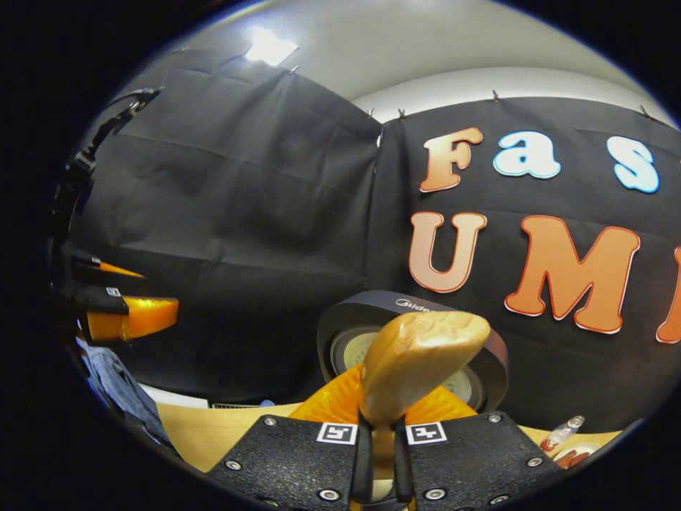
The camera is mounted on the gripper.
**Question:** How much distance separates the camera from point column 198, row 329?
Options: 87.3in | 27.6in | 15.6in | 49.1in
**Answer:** 27.6in

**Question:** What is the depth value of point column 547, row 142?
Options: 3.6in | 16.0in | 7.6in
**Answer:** 16.0in

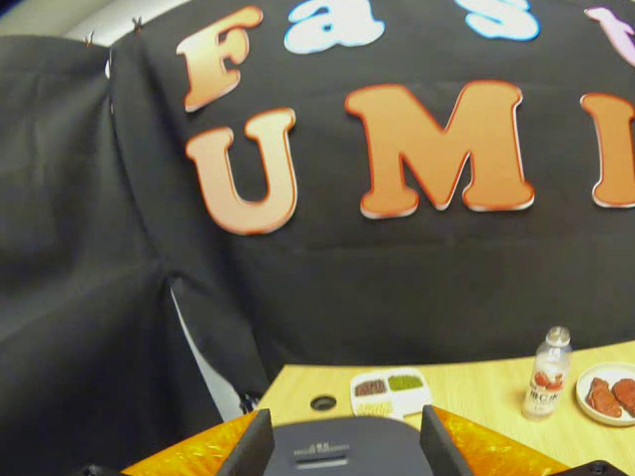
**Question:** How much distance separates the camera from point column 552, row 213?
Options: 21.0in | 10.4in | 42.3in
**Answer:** 21.0in

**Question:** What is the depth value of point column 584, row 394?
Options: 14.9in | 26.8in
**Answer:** 14.9in

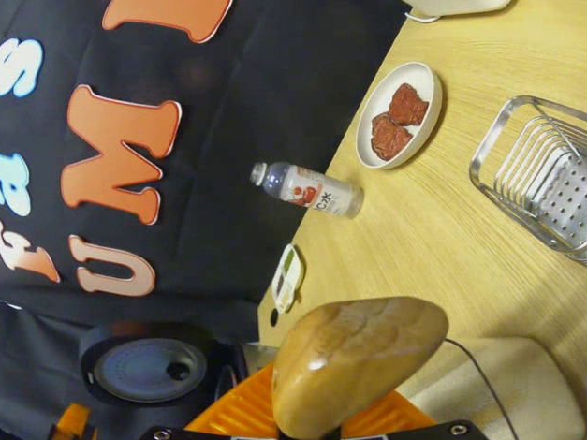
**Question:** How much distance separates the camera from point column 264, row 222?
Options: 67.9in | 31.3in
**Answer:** 31.3in

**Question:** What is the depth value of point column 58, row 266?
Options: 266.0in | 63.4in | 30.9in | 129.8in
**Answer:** 30.9in

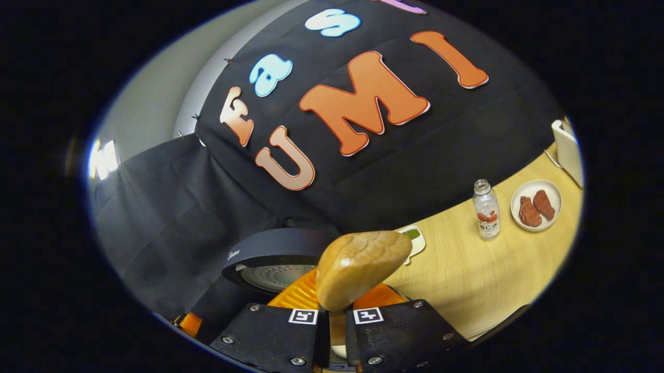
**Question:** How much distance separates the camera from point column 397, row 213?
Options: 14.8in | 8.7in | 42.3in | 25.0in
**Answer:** 25.0in

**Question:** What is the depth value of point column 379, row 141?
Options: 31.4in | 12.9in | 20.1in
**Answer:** 20.1in

